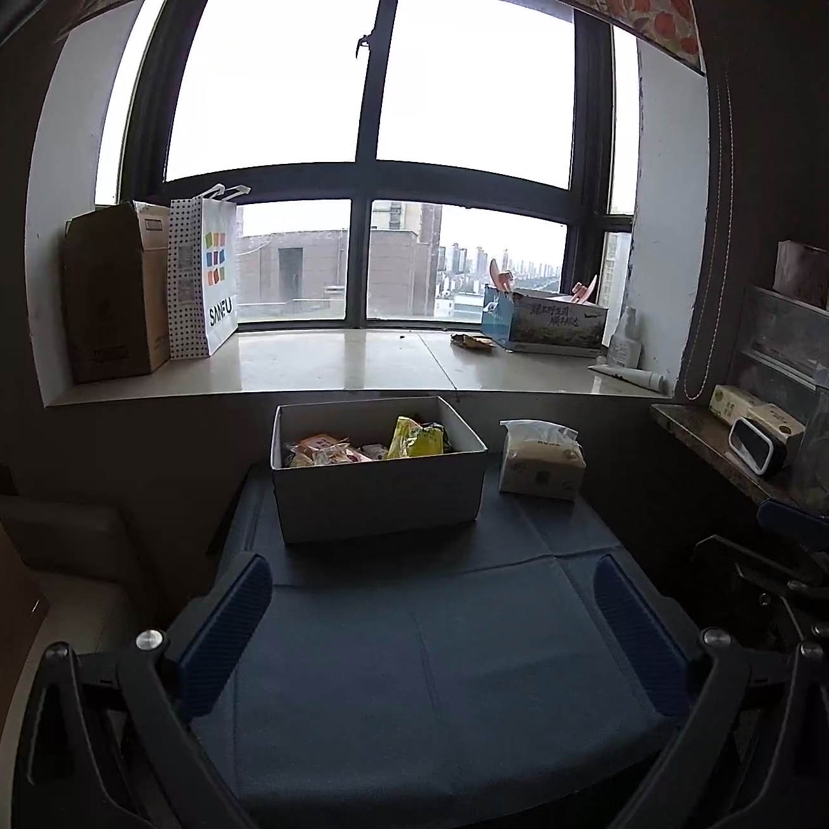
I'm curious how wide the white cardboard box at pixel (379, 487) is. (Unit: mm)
Roughly 286 mm.
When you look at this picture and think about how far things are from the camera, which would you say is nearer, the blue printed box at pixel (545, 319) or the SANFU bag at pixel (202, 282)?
It's the SANFU bag.
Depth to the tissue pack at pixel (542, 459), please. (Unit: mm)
623 mm or so.
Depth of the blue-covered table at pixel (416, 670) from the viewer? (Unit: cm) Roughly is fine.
I'd estimate 36 cm.
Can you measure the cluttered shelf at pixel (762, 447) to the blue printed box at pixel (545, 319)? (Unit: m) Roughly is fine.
Straight line: 0.65 m.
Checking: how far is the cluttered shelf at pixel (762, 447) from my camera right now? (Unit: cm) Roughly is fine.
Close to 53 cm.
